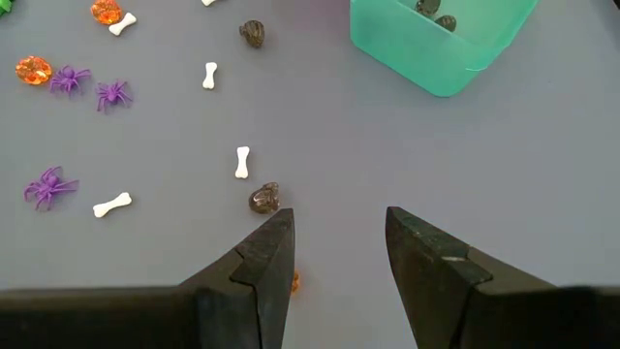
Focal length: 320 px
Determine if the end effector, advanced 6 cm along its pointing direction, would still be short of the white bone at (123,199).
A. Yes B. No

A. Yes

Relative to the gripper, is the white bone at (123,199) on the left?
A. Yes B. No

A. Yes

